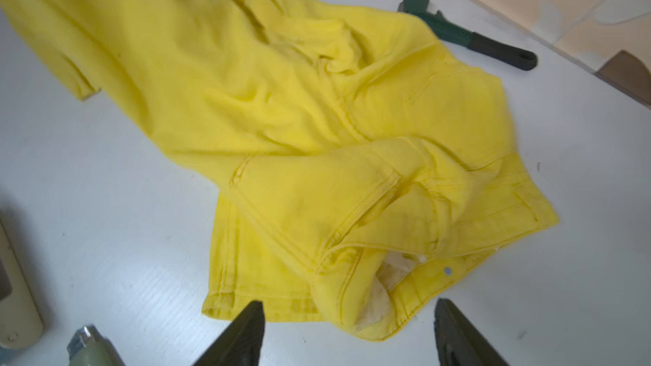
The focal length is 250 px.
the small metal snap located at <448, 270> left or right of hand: right
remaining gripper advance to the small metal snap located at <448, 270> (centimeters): 12.9
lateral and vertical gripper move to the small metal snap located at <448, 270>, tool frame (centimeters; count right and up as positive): 10.7, -11.6
